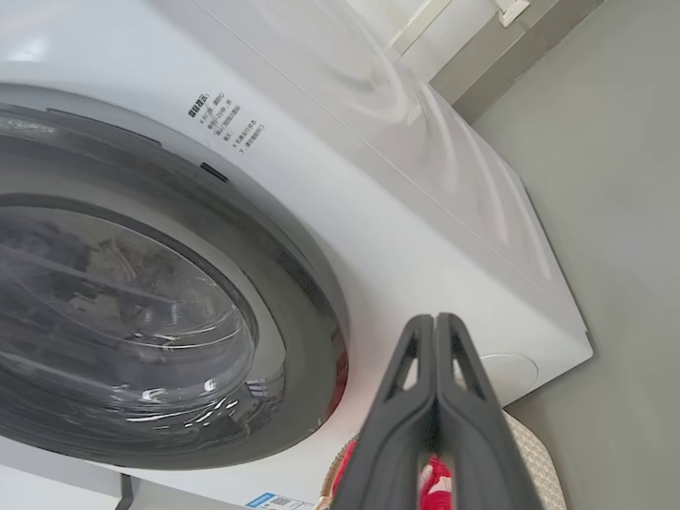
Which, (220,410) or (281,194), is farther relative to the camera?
(220,410)

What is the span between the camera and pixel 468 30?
3.899 feet

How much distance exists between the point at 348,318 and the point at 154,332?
233 mm

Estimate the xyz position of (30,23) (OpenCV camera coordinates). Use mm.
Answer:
(-204, -155, 338)

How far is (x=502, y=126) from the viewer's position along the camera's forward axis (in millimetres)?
1024

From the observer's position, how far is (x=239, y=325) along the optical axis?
0.526 meters

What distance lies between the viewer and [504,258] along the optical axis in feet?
1.633

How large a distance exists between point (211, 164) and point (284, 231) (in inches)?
3.07

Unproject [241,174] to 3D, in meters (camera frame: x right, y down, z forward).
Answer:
(-0.078, -0.066, 0.399)

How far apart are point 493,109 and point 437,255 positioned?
819 mm

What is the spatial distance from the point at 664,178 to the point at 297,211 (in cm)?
51.3

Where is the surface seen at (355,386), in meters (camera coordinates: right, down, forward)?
(0.020, 0.160, 0.576)

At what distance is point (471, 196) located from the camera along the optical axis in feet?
1.805

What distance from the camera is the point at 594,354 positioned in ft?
1.772

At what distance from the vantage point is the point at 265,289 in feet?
1.420

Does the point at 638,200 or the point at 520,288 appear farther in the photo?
the point at 638,200

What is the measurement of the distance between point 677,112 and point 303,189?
591mm

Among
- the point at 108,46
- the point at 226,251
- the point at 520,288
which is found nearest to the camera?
the point at 108,46

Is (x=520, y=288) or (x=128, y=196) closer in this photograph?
(x=128, y=196)

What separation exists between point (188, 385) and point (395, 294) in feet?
0.993

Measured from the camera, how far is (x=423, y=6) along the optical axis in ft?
3.694

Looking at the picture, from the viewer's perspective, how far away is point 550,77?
0.962m

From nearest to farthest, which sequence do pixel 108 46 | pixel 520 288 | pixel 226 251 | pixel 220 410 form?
pixel 108 46
pixel 226 251
pixel 520 288
pixel 220 410
